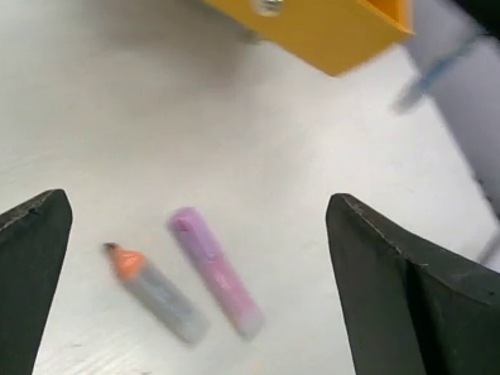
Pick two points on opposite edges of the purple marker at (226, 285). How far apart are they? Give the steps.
Actual size ≈ 12.4 cm
Endpoints: (177, 211), (257, 331)
Size in the image = √((257 − 177)² + (331 − 211)²) = 144 px
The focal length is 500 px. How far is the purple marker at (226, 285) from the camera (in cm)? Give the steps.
Depth = focal length × actual size / size in the image = 500 × 12.4 / 144 = 43.1 cm
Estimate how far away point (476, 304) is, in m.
0.066
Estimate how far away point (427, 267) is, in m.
0.088
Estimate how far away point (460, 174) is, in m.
0.681
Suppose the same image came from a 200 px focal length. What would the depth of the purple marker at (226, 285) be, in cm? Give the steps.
Depth = focal length × actual size / size in the image = 200 × 12.4 / 144 = 17.2 cm
